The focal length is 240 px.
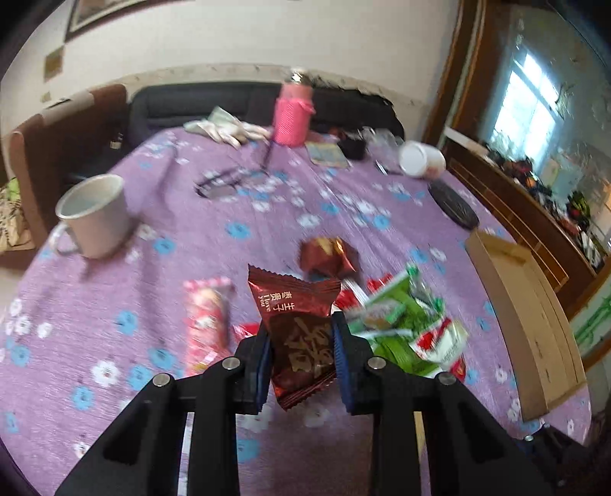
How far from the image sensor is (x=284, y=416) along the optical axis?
0.131 m

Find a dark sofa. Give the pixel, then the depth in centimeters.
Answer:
(214, 102), 109.6 centimeters

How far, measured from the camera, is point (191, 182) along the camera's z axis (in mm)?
312

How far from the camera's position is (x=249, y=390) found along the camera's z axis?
2.69 inches

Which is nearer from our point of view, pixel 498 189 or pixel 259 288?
pixel 259 288

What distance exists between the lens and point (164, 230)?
227 millimetres

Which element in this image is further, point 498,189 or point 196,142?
point 498,189

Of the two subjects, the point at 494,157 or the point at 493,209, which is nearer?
the point at 493,209

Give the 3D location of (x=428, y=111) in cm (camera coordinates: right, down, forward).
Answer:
(103.3, -120.2, 147.3)

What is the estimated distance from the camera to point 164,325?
0.158 metres

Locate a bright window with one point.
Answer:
[523, 102]

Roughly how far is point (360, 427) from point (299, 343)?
0.100 m

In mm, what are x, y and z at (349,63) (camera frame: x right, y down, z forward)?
(313, -1339, 1198)

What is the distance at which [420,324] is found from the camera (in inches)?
7.09

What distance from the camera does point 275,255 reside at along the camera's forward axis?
239 millimetres

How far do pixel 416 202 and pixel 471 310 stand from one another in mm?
246

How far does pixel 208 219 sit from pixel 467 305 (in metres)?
0.332

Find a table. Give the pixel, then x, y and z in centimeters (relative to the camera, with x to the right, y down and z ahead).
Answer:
[267, 213], at (-4.6, -5.4, 28.7)

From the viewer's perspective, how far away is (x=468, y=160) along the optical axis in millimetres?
1014

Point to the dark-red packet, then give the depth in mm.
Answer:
[294, 324], 98 mm

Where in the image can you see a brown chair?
(57, 140)

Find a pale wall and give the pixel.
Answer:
[267, 34]

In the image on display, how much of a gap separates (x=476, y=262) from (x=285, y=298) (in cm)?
33.7
